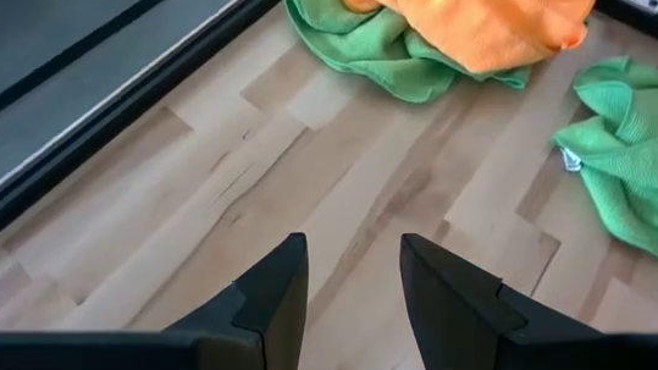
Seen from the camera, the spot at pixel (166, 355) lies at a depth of 1.4 in.
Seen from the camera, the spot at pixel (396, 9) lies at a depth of 15.1 in.
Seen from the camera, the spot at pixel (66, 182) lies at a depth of 13.1 in.
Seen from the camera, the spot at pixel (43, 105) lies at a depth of 53.6 in.
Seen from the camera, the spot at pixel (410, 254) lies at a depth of 3.8 in.
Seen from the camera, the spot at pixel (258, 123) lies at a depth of 14.4 in.
